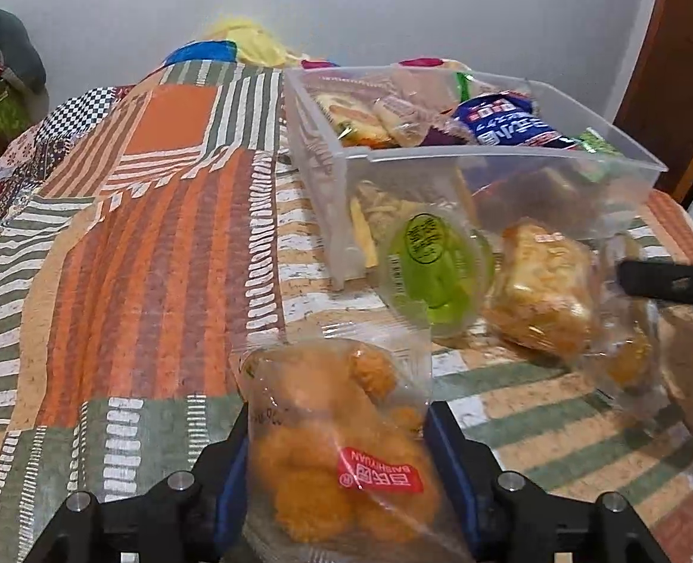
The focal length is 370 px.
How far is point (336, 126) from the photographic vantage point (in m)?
0.19

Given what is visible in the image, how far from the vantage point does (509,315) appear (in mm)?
143

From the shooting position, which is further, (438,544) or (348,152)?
(348,152)

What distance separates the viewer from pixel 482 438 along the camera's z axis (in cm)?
12.3

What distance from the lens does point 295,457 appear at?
87mm

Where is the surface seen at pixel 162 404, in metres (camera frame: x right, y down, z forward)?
(-0.083, 0.053, 0.143)

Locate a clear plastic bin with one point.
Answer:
(467, 156)

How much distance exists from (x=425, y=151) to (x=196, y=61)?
0.61 metres

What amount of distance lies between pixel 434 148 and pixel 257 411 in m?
0.12

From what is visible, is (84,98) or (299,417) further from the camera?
(84,98)

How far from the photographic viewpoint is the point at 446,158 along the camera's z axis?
144mm

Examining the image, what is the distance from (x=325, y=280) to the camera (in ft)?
0.63

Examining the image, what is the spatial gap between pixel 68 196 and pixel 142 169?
100 mm

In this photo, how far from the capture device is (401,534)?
0.239ft

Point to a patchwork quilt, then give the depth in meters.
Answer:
(121, 266), 0.193 meters

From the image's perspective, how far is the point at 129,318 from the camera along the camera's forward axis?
0.17 m

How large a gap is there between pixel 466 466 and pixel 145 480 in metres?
0.12

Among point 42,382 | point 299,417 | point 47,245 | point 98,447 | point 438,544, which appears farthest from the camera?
point 47,245

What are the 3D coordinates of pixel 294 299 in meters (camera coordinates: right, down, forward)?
(-0.026, 0.009, 0.183)
